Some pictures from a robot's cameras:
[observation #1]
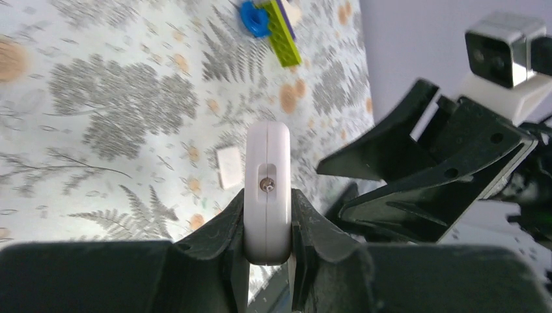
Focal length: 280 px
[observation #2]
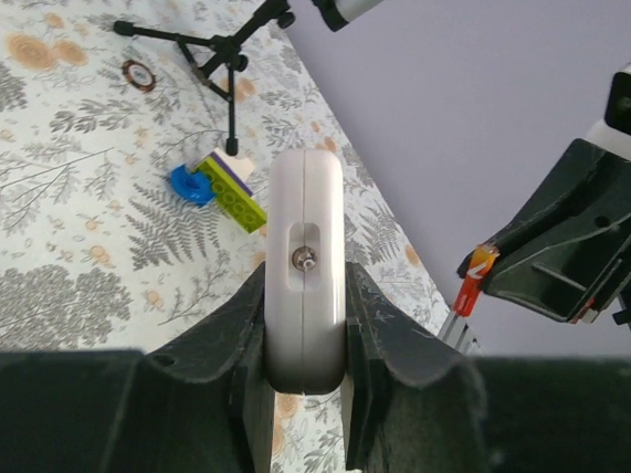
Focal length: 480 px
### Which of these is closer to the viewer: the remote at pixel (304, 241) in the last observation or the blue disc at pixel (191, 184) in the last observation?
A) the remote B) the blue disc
A)

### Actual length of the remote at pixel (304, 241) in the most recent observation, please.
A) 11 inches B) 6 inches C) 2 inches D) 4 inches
C)

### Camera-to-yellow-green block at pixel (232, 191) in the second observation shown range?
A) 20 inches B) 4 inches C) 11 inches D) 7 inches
A)

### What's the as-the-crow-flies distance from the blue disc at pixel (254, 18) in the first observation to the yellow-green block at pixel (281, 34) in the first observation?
2 inches.

